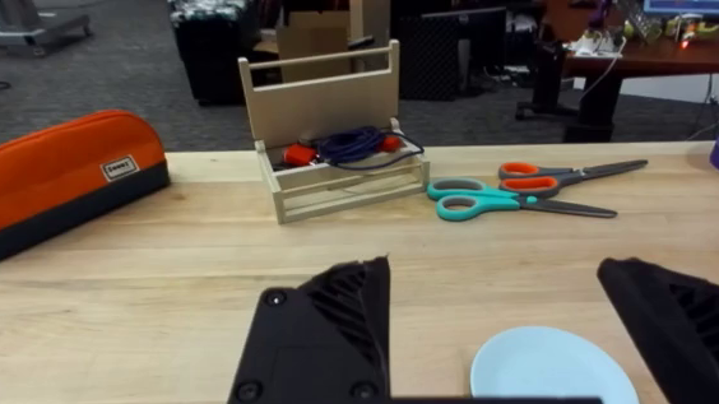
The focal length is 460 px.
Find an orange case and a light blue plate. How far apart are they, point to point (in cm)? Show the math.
Orange case: pixel (75, 170), depth: about 50.7 cm
Light blue plate: pixel (537, 361), depth: about 35.5 cm
Difference in the image plane: about 48.6 cm
Depth difference = 50.7 - 35.5 = 15.2 cm
Straight-line distance = sqrt(difference in the image plane^2 + depth difference^2) = sqrt(48.6^2 + 15.2^2) = 50.9 cm
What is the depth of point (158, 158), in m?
0.576
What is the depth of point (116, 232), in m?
0.510
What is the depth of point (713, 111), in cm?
285.7
